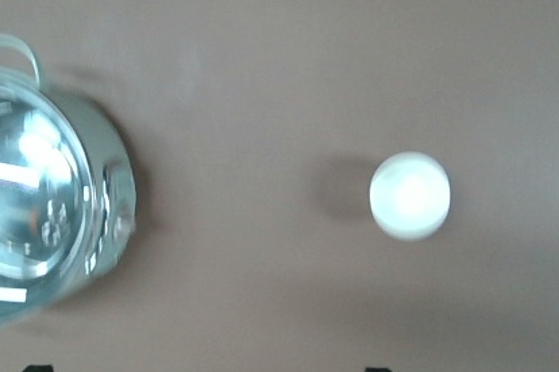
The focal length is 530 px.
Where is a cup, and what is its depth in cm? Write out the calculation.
Location: (409, 196)
Edges: (369, 196), (450, 196)
Span in pixels = 450 - 369 = 81 px
Actual span: about 7.8 cm
Distance = focal length * actual span / span in pixels = 530 * 7.8 / 81 = 51.0 cm
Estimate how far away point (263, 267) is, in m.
0.616
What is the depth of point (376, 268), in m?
0.606
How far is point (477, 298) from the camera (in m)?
0.599
